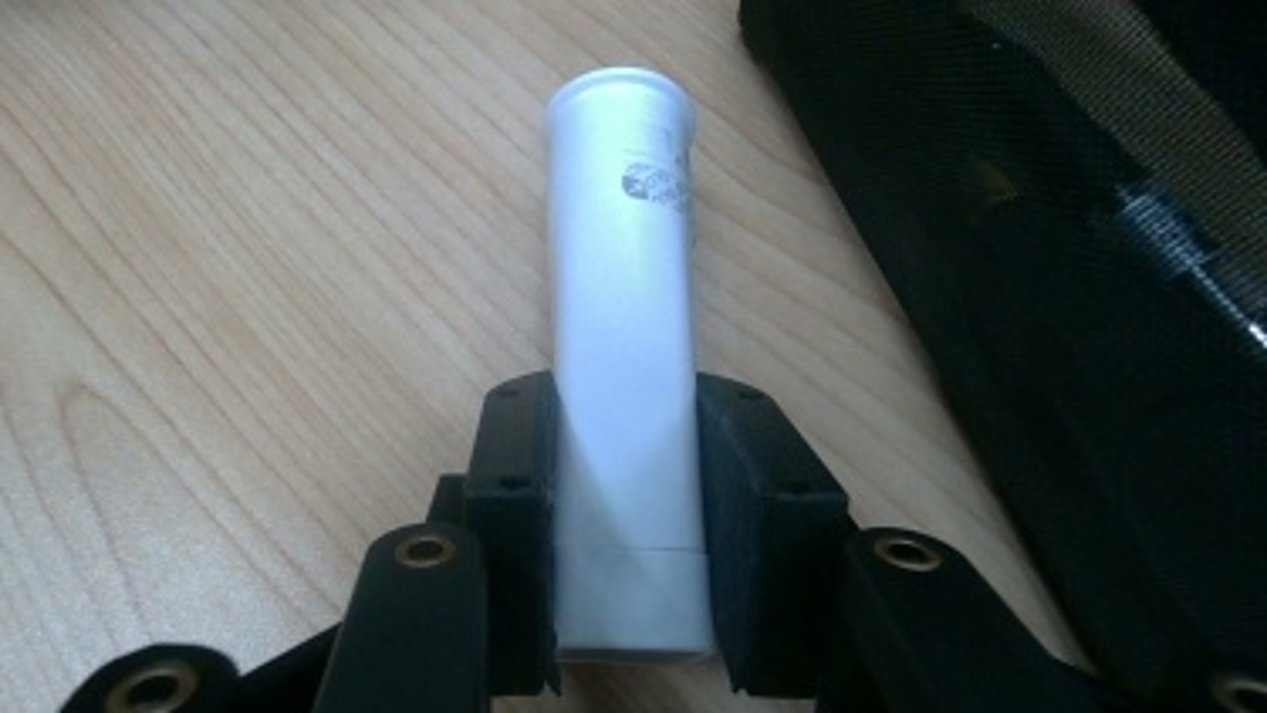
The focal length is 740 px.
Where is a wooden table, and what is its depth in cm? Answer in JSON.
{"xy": [89, 255], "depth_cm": 12.9}
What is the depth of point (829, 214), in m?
0.140
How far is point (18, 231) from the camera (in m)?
0.130
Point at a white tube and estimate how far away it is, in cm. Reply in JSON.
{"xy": [619, 339], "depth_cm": 9.5}
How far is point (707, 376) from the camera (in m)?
0.101
